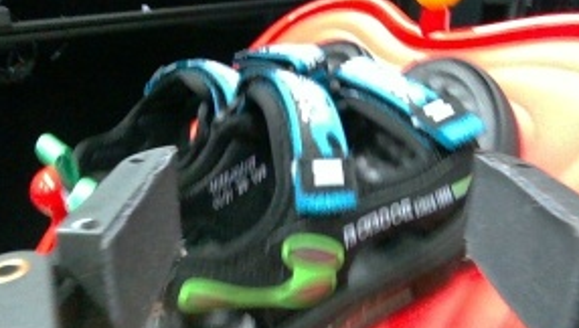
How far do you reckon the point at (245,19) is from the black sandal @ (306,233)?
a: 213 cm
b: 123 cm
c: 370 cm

b

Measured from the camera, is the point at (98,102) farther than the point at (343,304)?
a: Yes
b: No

a

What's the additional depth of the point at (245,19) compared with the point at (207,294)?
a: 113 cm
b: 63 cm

a

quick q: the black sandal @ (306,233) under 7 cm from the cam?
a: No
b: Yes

a

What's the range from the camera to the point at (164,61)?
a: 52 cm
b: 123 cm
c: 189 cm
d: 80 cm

b

